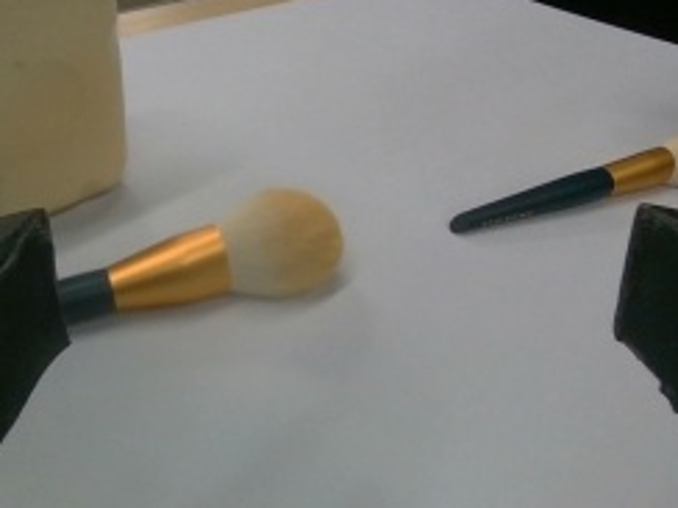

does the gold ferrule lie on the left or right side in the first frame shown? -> Left
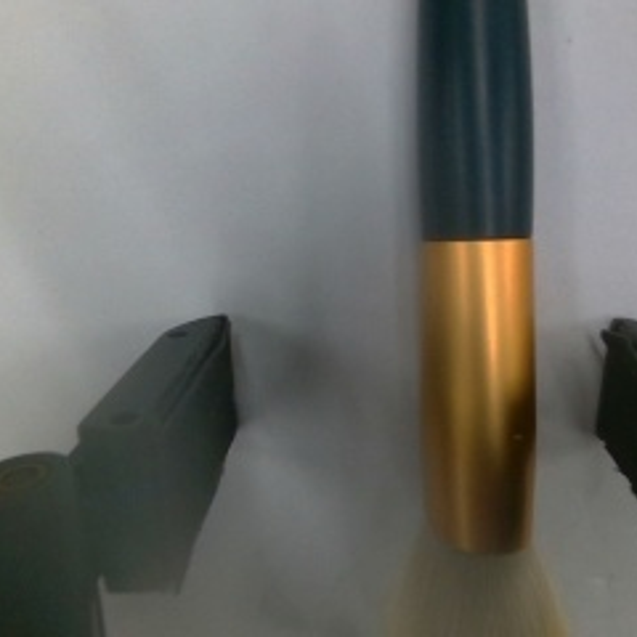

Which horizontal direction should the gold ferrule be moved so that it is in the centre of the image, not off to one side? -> Left
